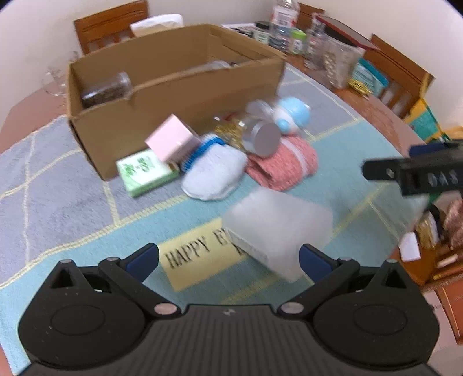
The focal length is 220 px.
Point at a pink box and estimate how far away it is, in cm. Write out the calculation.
Position in the image: (174, 140)
Edge pixels: (157, 156), (188, 126)
Apparent size = √((188 - 157)² + (156 - 126)²) = 43 px
Real size ≈ 3.9 cm
Distance = focal length · real size / apparent size = 220 · 3.9 / 43 = 20.0 cm
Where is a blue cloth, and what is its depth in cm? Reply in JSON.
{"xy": [82, 218], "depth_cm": 20.7}
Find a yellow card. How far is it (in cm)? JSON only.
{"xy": [201, 252], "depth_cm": 20.5}
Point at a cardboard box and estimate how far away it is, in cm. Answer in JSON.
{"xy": [111, 131], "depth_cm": 18.9}
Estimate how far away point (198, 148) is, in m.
0.239
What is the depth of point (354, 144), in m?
0.314
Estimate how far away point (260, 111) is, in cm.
26.6
